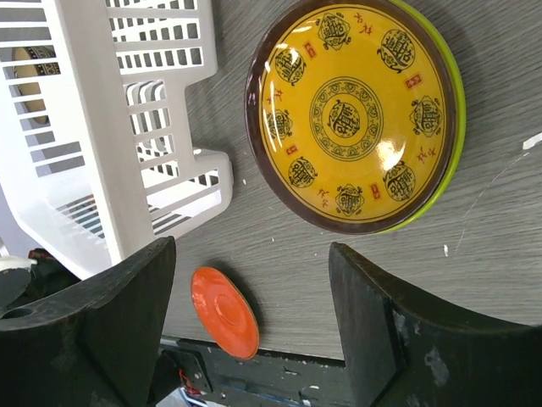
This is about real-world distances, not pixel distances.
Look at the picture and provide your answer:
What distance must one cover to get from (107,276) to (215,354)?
46.8 cm

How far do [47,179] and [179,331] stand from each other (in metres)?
0.306

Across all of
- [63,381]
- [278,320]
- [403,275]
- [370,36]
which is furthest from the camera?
[278,320]

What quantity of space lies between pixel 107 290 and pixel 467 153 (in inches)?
8.06

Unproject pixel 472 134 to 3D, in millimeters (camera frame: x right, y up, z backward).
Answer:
(113, 39, -209)

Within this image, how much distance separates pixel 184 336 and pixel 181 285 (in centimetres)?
11.1

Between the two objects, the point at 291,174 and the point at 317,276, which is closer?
the point at 291,174

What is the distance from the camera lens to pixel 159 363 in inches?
23.31

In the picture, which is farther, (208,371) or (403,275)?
(208,371)

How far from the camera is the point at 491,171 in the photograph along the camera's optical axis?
210 millimetres

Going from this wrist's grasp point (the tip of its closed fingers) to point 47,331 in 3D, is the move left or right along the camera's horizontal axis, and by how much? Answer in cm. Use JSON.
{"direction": "left", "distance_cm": 2.7}

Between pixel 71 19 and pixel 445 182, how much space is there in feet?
0.709

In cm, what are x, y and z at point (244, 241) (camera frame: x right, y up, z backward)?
(-2.9, -4.0, -38.6)

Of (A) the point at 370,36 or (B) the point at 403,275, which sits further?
(B) the point at 403,275

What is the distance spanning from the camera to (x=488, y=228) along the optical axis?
22.0 cm

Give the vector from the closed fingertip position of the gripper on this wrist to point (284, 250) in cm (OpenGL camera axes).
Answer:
(2.2, -2.7, -19.9)

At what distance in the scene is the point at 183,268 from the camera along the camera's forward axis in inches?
19.72

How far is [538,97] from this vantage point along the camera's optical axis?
185mm

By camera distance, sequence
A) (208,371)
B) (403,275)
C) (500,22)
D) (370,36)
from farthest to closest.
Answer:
(208,371)
(403,275)
(370,36)
(500,22)

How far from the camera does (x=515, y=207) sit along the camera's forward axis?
0.681 ft

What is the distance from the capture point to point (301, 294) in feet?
1.159

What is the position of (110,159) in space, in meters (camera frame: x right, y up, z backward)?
(-0.100, 0.027, -0.224)

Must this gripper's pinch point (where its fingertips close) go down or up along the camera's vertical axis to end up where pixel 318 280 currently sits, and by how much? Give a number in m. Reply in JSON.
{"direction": "down", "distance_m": 0.052}

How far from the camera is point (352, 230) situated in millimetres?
252

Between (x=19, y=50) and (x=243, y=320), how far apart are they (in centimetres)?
40.3

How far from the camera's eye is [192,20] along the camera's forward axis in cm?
27.4

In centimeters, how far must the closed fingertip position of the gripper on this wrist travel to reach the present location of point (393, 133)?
12.6
